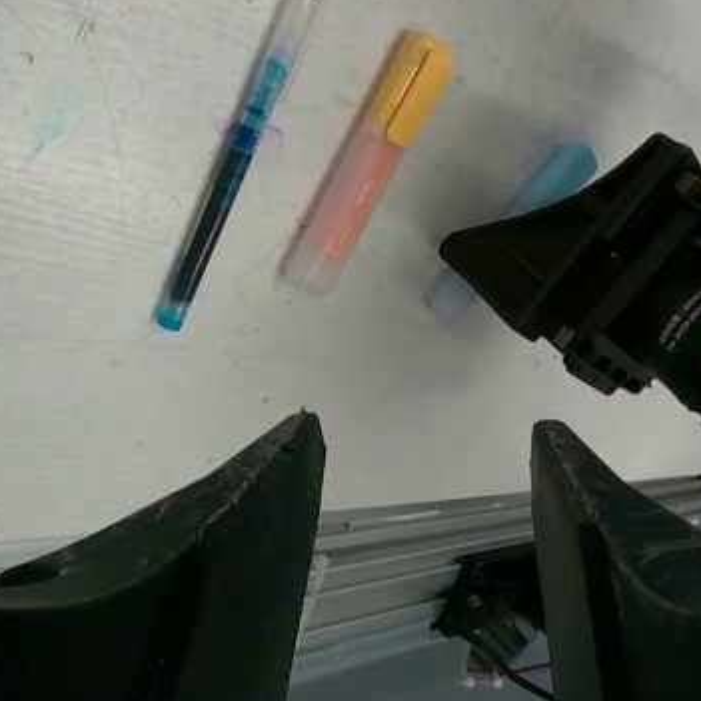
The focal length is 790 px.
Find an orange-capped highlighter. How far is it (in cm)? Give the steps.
Pixel: (420, 70)
Edge pixels: (300, 288), (436, 41)
Span in pixels = sqrt((436 - 300)**2 + (288 - 41)**2) = 282 px
True span ~ 11.6 cm
Depth = focal length * true span / span in pixels = 790 * 11.6 / 282 = 32.5 cm
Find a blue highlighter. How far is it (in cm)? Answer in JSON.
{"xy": [572, 164], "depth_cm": 40.4}
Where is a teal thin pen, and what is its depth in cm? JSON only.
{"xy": [300, 4], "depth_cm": 28.7}
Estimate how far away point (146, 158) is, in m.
0.279
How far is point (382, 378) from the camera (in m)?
0.411
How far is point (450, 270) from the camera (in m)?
0.403
